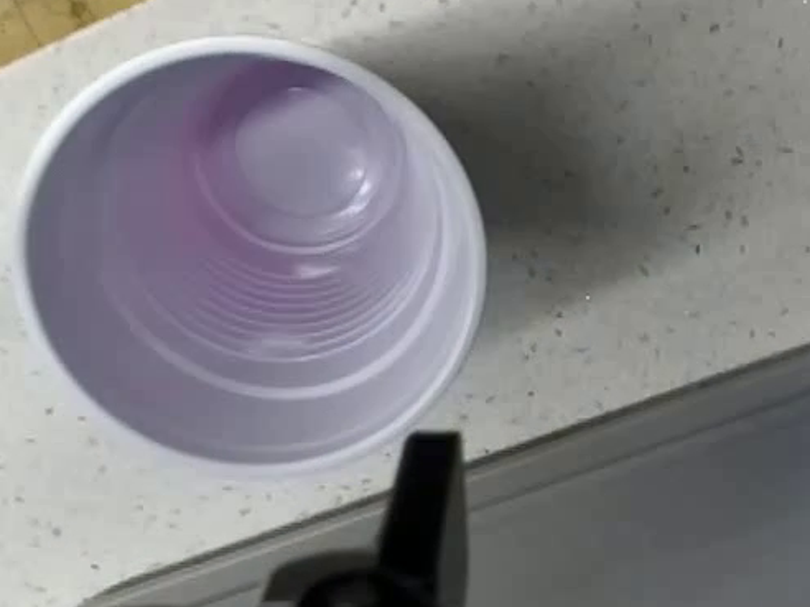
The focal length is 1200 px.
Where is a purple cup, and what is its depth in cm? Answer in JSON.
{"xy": [247, 229], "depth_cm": 35.2}
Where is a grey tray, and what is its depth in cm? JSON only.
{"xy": [687, 528], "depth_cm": 40.7}
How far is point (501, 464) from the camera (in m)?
0.381
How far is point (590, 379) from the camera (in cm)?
38.7
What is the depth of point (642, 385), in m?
0.389
